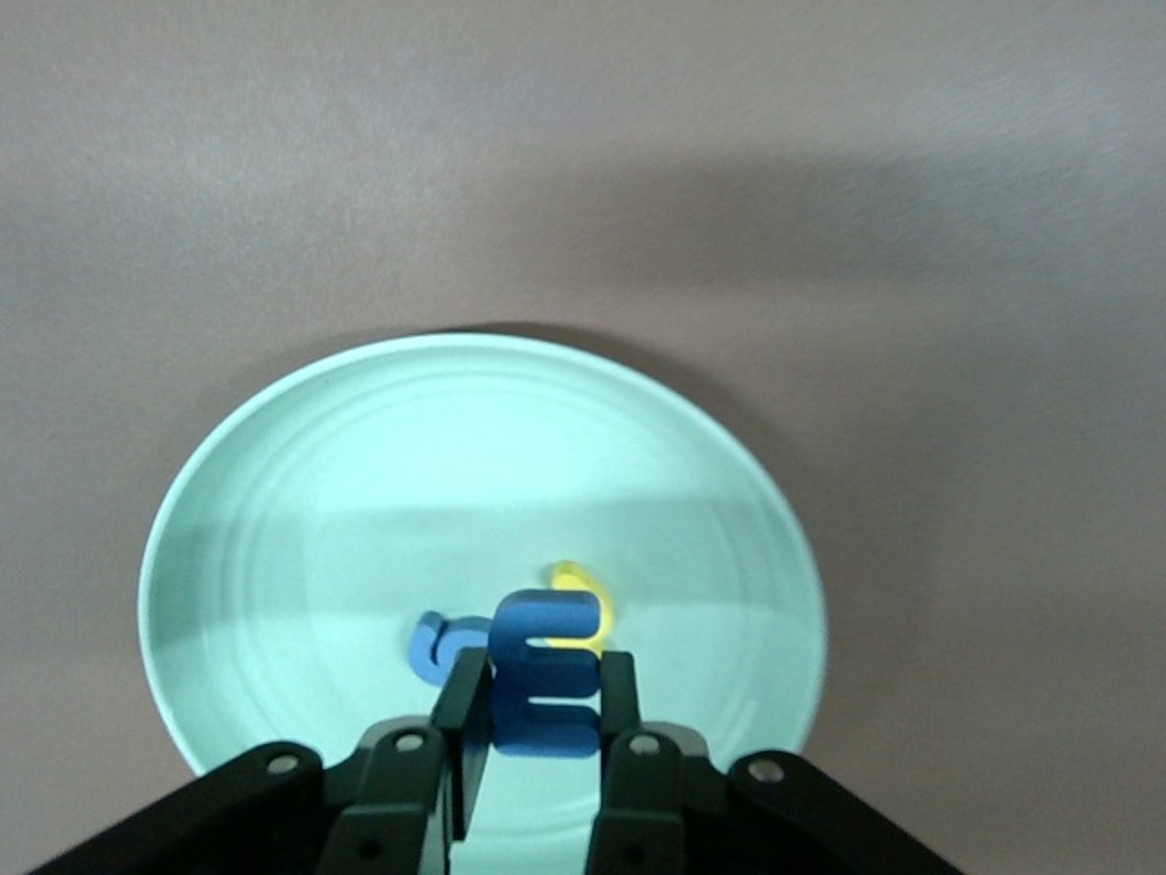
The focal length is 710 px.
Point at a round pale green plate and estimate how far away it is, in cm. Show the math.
Location: (410, 474)
Edges: (145, 555), (807, 548)
Size in pixels = sqrt((807 - 145)^2 + (555 - 548)^2) = 662 px
True size ≈ 18.3 cm
Distance = focal length * true size / size in pixels = 710 * 18.3 / 662 = 19.6 cm
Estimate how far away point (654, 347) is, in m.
0.203
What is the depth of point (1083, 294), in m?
0.198
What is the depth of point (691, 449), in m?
0.197
